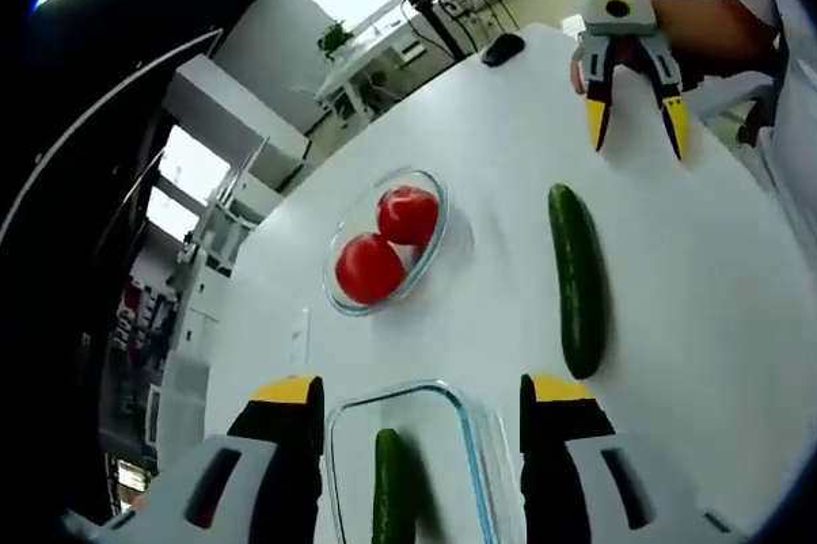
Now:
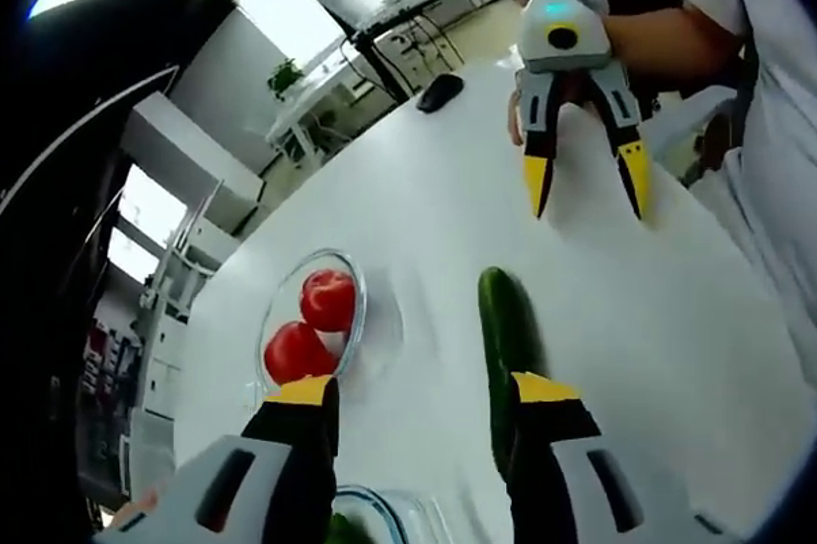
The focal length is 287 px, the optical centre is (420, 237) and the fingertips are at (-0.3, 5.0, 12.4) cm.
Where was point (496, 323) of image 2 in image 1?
[566, 227]
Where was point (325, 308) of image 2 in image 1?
[403, 219]
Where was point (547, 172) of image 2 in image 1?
[605, 115]
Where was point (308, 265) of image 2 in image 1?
[383, 184]
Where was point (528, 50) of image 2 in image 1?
[589, 16]
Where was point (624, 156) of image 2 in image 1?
[668, 108]
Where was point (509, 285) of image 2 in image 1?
[576, 201]
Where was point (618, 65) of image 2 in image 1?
[662, 35]
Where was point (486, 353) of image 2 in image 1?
[559, 253]
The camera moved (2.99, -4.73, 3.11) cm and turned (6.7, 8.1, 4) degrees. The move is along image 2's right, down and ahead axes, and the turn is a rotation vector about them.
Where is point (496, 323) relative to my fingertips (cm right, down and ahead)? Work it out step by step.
Match in image 1: (566, 227)
Lens distortion: too large to triangulate
Depth ≈ 18.1 cm
Right of the camera ≈ 5.0 cm
Down from the camera ≈ 5.7 cm
Offset = (right, down, depth) - fingertips = (5.0, 5.7, 18.1) - (-0.3, 5.0, 12.4) = (5.3, 0.7, 5.7) cm
Between the fingers? no
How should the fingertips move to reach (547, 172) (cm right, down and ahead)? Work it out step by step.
Match in image 1: (605, 115)
Lens distortion: too large to triangulate
Depth ≈ 20.9 cm
Right of the camera ≈ 10.1 cm
Down from the camera ≈ -5.1 cm
Offset = (right, down, depth) - fingertips = (10.1, -5.1, 20.9) - (-0.3, 5.0, 12.4) = (10.4, -10.1, 8.5) cm
Between the fingers? no
